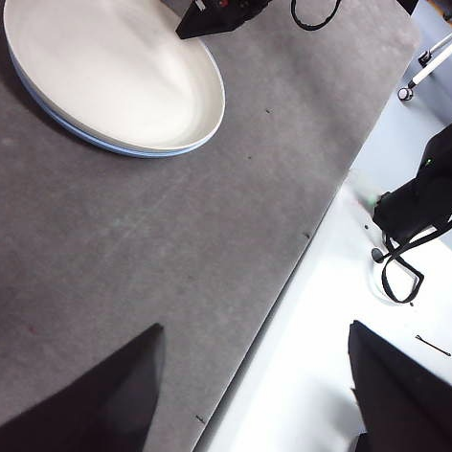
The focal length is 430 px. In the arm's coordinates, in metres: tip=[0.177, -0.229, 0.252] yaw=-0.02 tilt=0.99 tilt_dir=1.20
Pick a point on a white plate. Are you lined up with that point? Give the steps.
White plate: pixel (107, 66)
Going straight down, the gripper lands at: (105, 429)
Error right in the picture ≈ -0.055 m
Error up in the picture ≈ 0.312 m
Picture right, in the arm's axes = (cos(yaw), sin(yaw)) = (cos(-0.02), sin(-0.02)) = (1.000, -0.020)
Picture up, in the arm's axes = (-sin(yaw), cos(yaw)) = (0.020, 1.000)
Move = error right × picture right + error up × picture up = -0.055 × (1.000, -0.020) + 0.312 × (0.020, 1.000) = (-0.049, 0.313) m
New position = tip + move = (0.177, -0.229) + (-0.049, 0.313) = (0.128, 0.084) m
Length of the move = √((-0.049)² + 0.313²) = 0.317 m
Lined up (within 0.02 m)? 0.317 ≥ 0.02, so no
